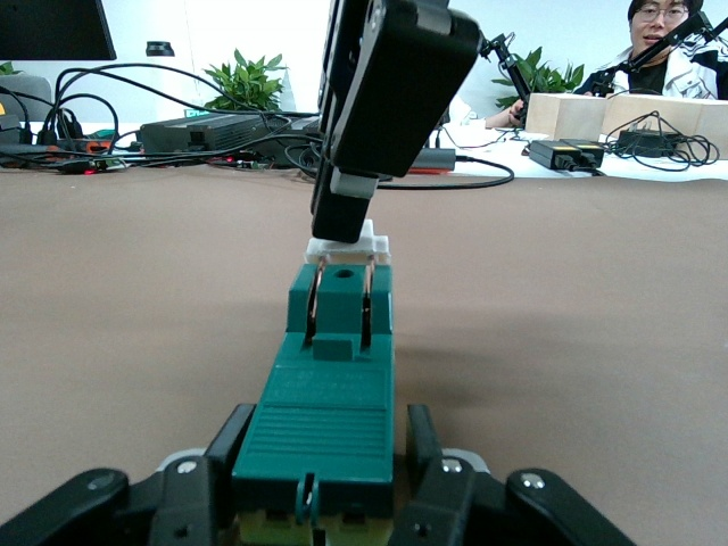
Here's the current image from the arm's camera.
### How much greater is the camera distance to the spot at pixel (x=100, y=59) than to the spot at pixel (x=387, y=313)? No need to be exact.
22 inches

### What's the z-distance of the load switch located at (x=330, y=388) from the camera? No need to be exact.
6 inches

### Tell me: the spot at pixel (x=453, y=407) or the spot at pixel (x=30, y=175), which is nearer the camera?
The spot at pixel (x=453, y=407)

